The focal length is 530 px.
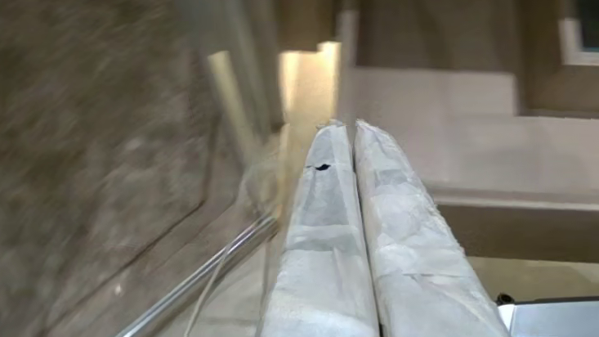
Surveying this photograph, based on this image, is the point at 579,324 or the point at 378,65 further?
the point at 378,65

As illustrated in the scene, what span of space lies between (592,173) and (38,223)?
0.872 metres

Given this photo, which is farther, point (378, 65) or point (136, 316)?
point (136, 316)

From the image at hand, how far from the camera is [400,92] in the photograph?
0.746 meters

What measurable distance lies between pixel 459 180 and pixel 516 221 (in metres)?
0.191

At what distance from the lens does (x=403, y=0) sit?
2.594ft

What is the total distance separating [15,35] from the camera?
1077mm

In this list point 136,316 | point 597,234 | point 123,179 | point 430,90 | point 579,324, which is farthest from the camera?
point 123,179

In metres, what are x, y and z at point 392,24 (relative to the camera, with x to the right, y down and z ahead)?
(0.133, -0.209, 0.779)

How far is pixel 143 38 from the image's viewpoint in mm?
1069

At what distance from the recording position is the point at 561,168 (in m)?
0.710

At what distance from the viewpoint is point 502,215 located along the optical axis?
0.502 metres

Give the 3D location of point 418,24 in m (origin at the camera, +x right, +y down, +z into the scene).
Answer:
(0.171, -0.209, 0.779)

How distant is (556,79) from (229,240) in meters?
0.557

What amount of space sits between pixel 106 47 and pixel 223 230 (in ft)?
1.469

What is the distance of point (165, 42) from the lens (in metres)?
1.066

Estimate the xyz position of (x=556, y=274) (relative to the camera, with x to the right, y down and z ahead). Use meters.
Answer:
(0.430, 0.178, 0.899)

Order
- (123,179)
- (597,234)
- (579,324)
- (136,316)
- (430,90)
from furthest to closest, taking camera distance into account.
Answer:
(123,179), (136,316), (430,90), (579,324), (597,234)

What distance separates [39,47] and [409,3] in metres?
0.730

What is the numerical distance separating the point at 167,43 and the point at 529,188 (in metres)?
0.723

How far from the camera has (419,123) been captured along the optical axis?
0.732 m

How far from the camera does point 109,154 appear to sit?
98.1 centimetres
